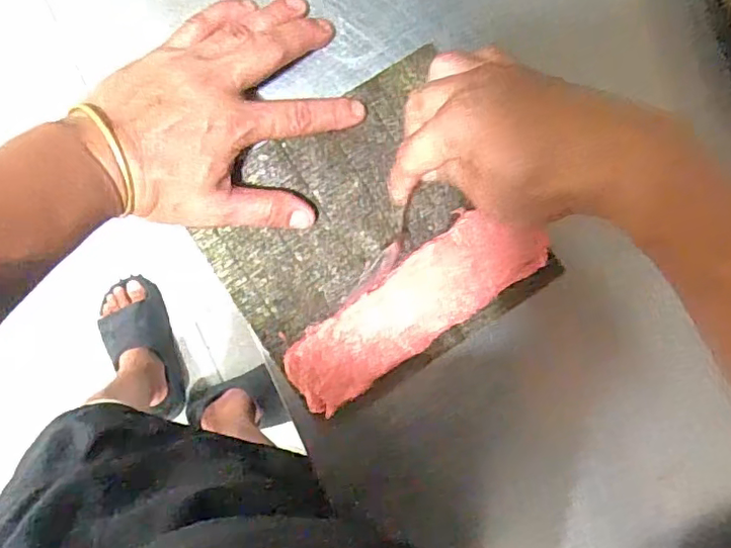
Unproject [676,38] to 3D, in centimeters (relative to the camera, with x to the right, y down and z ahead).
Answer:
(21.9, -16.6, 40.7)

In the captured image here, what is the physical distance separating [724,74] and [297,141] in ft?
1.014

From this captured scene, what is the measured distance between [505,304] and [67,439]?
462 mm

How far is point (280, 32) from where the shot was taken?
0.347 m

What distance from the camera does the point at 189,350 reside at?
1179mm

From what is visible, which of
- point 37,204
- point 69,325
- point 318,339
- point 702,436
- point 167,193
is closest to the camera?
point 37,204

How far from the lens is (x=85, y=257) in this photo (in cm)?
109.8

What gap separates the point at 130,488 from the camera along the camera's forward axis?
516 millimetres

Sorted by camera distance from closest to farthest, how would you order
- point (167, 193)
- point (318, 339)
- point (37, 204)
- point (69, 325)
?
point (37, 204) < point (167, 193) < point (318, 339) < point (69, 325)

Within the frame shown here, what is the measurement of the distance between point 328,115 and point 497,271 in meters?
0.152

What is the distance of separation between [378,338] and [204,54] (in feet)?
0.678

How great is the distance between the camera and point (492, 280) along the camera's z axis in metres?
0.393

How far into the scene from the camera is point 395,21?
385 millimetres

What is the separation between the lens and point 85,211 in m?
0.296

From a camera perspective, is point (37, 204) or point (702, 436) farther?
point (702, 436)

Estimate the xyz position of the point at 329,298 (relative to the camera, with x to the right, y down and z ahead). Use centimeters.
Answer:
(-2.4, 1.7, 38.9)

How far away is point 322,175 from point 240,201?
0.060 meters

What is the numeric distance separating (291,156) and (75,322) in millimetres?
877

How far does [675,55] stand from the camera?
1.330ft

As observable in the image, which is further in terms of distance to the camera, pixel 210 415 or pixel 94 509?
pixel 210 415

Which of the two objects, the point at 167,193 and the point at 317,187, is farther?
the point at 317,187

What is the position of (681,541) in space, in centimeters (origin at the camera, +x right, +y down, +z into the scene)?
(24.3, 20.5, 44.3)

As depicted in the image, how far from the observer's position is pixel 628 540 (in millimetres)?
442
